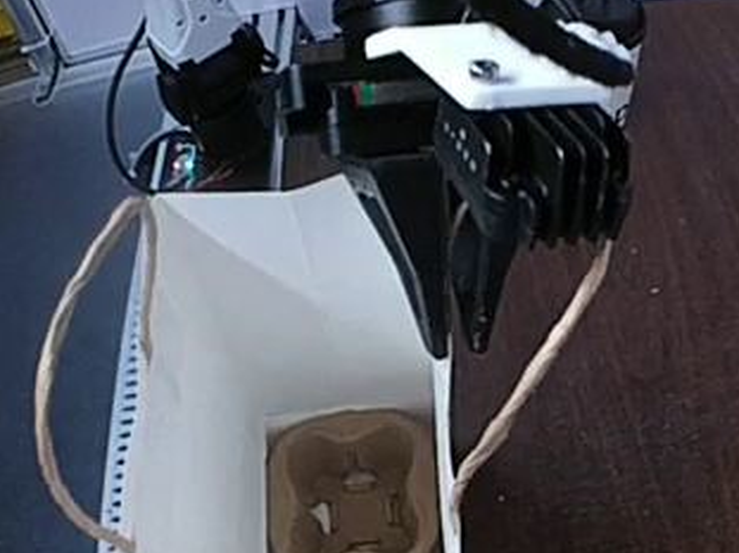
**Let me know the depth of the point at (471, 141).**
Around 17.6 centimetres

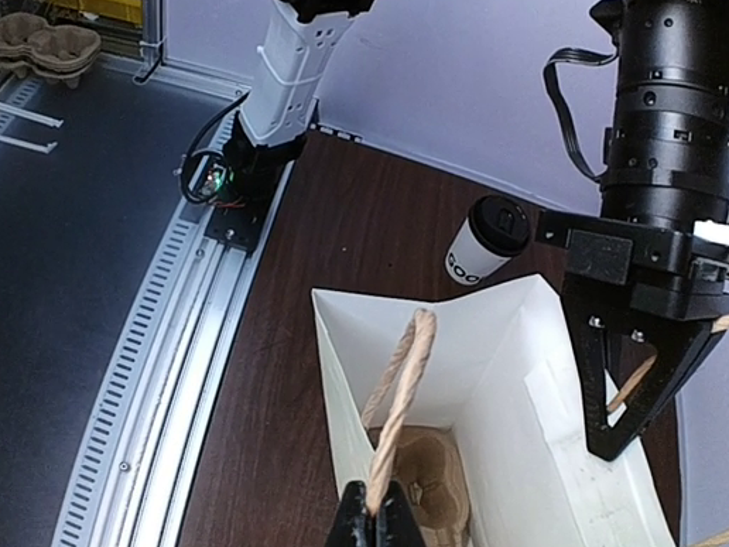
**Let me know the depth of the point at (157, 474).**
Around 44.6 centimetres

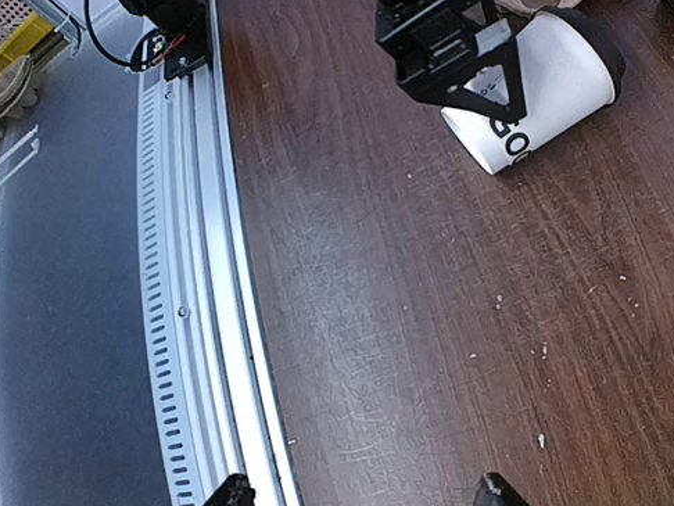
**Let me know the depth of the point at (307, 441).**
Around 33.8 centimetres

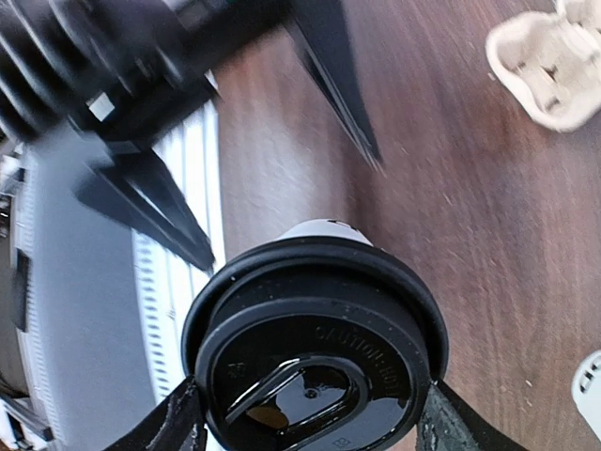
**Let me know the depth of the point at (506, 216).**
Around 23.2 centimetres

